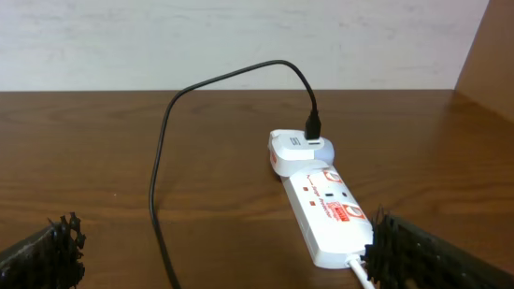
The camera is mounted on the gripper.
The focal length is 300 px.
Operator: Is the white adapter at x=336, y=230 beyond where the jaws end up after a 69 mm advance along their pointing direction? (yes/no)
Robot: Yes
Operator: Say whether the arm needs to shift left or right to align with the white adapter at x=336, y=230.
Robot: right
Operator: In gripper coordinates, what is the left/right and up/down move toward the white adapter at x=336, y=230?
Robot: Right by 110 mm / down by 124 mm
